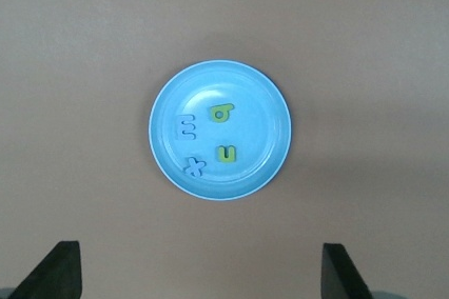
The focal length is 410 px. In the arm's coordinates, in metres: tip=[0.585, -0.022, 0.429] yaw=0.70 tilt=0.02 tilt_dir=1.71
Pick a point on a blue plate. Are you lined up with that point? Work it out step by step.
Blue plate: pixel (219, 123)
Spot straight below the gripper: (217, 133)
Offset right in the picture ≈ 0.004 m
Offset up in the picture ≈ 0.015 m
Picture right, in the arm's axes = (cos(yaw), sin(yaw)) = (cos(0.70), sin(0.70)) = (0.765, 0.644)
Picture up, in the arm's axes = (-sin(yaw), cos(yaw)) = (-0.644, 0.765)
Move = offset right * picture right + offset up * picture up = 0.004 * (0.765, 0.644) + 0.015 * (-0.644, 0.765) = (-0.007, 0.014) m
Target = tip + move = (0.585, -0.022) + (-0.007, 0.014) = (0.578, -0.008) m
Length of the move = sqrt((-0.007)^2 + 0.014^2) = 0.016 m
Lined up (within 0.02 m)? 0.016 < 0.02, so yes
